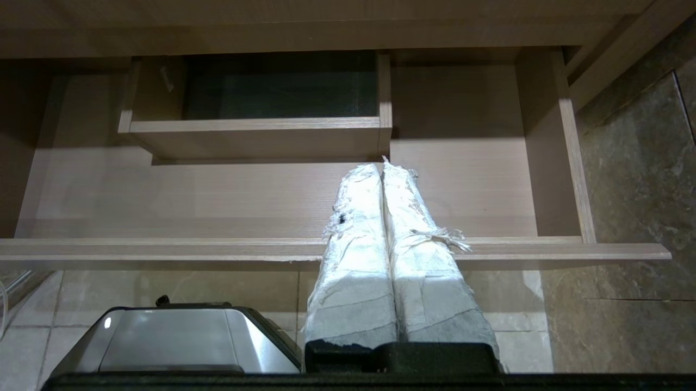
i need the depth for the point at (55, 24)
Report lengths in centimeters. 43.2 cm
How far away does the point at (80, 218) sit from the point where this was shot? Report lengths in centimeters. 61.9 cm
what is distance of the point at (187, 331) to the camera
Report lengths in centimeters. 57.2 cm
